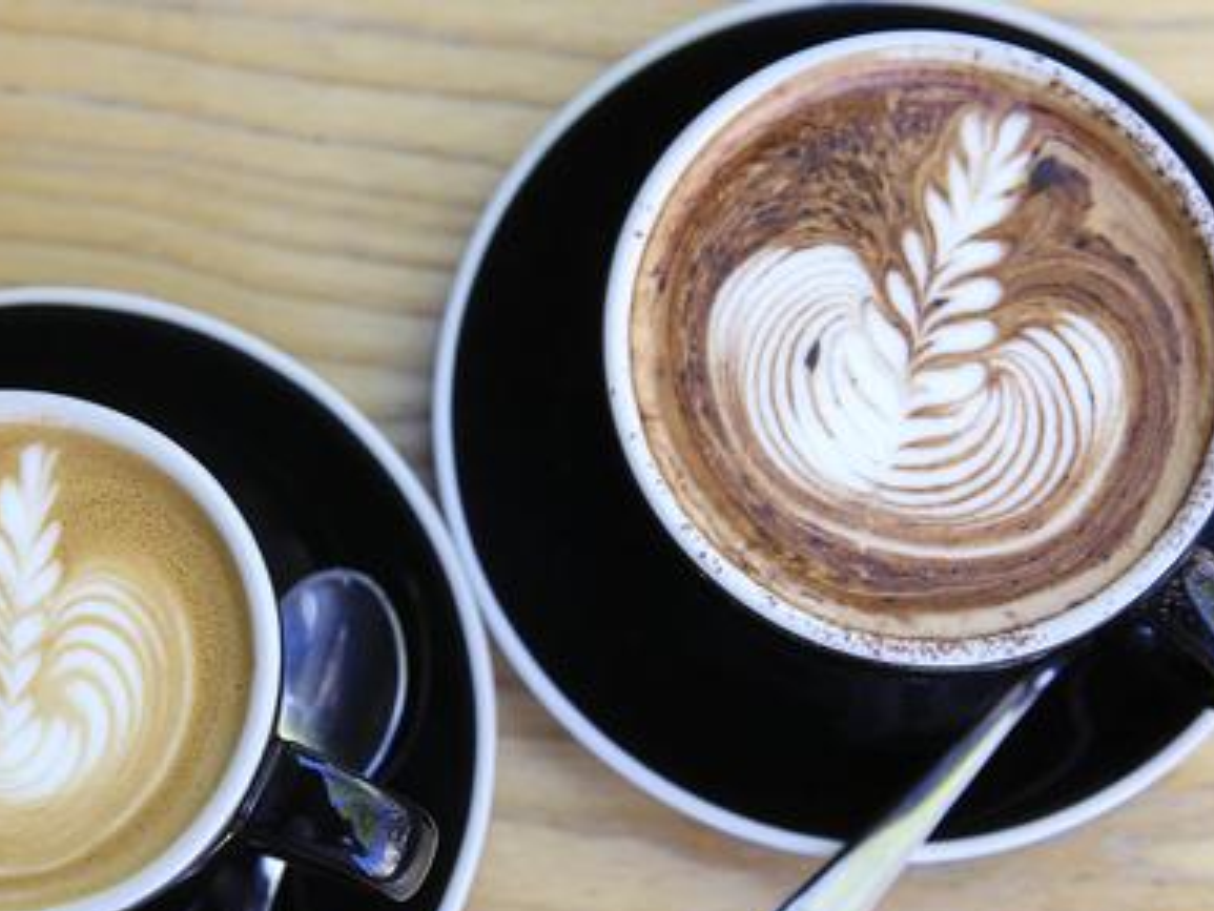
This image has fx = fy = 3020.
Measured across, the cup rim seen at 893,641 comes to 3.9 in.
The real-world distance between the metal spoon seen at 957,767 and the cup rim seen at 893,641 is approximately 1.2 in.
